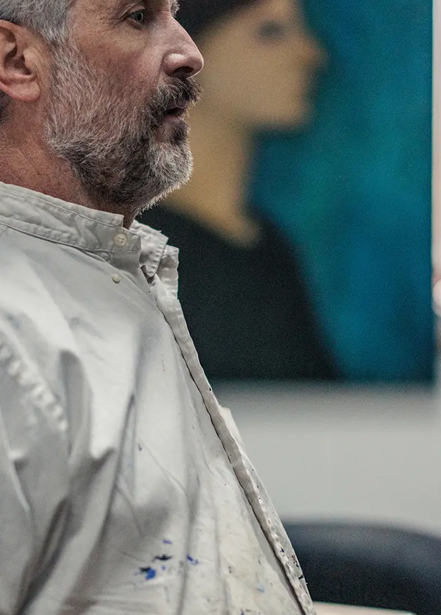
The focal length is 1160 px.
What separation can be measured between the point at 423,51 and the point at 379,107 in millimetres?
163

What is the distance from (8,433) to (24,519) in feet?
0.19

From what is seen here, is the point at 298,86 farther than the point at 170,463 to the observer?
Yes

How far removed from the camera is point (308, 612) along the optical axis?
0.96 m

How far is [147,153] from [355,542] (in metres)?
1.14

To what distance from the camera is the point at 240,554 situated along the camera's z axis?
90 cm

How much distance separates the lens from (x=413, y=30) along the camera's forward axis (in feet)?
9.00

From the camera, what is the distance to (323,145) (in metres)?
2.76

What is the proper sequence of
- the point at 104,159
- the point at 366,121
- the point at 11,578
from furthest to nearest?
the point at 366,121, the point at 104,159, the point at 11,578

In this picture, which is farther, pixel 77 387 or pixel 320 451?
pixel 320 451

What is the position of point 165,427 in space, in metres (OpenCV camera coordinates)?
(-0.04, 0.09, 0.87)

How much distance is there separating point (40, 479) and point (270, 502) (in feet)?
1.00

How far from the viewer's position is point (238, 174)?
2754 mm

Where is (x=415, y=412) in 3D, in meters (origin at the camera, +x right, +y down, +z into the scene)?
(0.47, 0.25, 2.79)

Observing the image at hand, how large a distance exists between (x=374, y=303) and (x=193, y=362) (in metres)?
1.80

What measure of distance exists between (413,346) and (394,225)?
0.29 m

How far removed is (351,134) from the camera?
9.04ft

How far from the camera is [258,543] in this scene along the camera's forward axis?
3.05 ft

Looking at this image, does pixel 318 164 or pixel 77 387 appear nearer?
pixel 77 387

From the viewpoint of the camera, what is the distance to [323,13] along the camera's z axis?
2757 millimetres

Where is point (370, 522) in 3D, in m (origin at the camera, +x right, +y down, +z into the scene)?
(0.33, 0.46, 2.50)

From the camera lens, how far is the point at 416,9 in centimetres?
274

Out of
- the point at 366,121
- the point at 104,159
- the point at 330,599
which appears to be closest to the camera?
the point at 104,159
